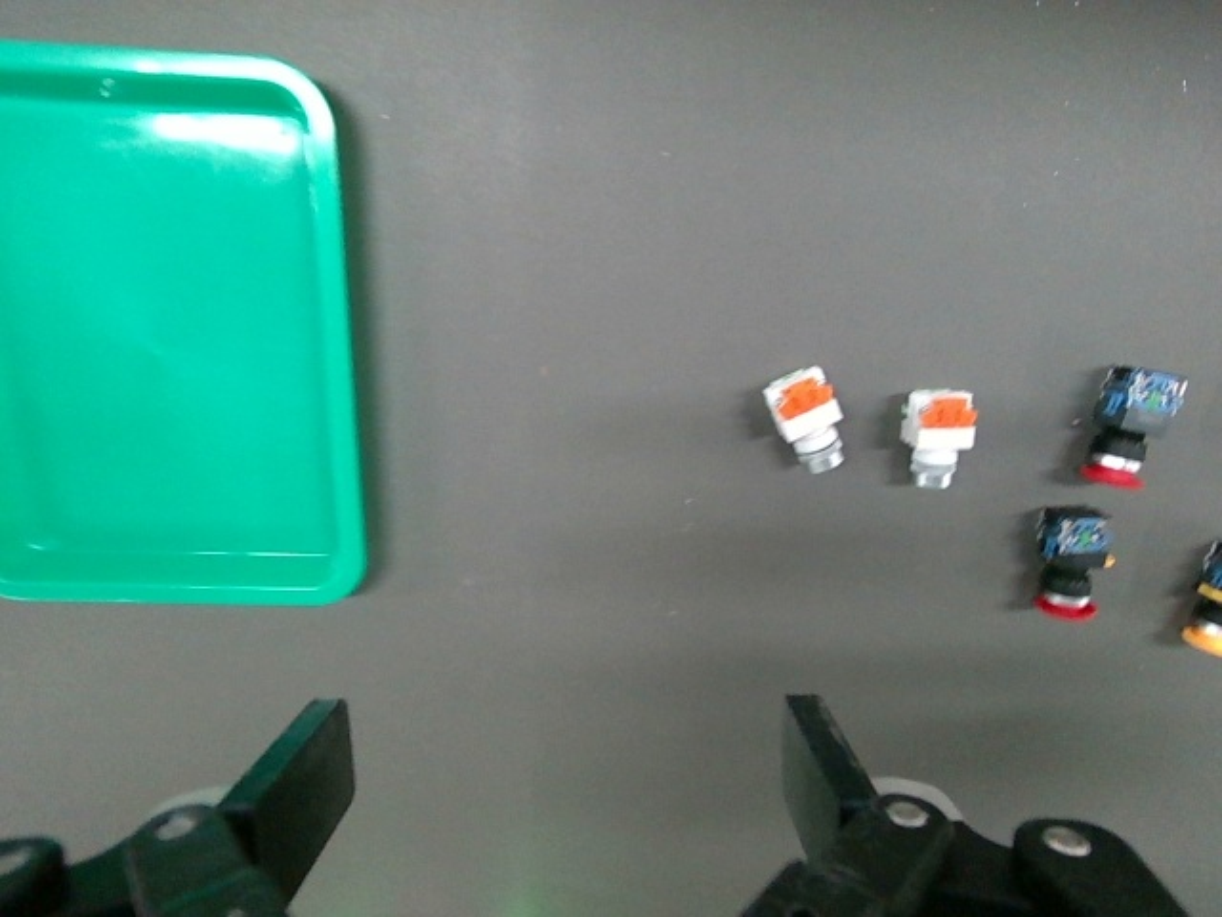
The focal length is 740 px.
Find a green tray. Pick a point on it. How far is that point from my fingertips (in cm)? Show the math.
Where the fingertips would meet: pixel (570, 746), depth ≈ 16.4 cm
Green tray: pixel (180, 463), depth ≈ 49.3 cm
Forward = object depth - fingertip depth = 49.3 - 16.4 = 32.9 cm
Right of the fingertips ≈ -28.2 cm
Down from the fingertips ≈ -6.5 cm
Straight-line distance = √(forward² + right² + down²) = √(32.9² + (-28.2)² + (-6.5)²) = 43.8 cm
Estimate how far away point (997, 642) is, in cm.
55.3
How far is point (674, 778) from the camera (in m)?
0.582
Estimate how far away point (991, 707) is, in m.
0.571
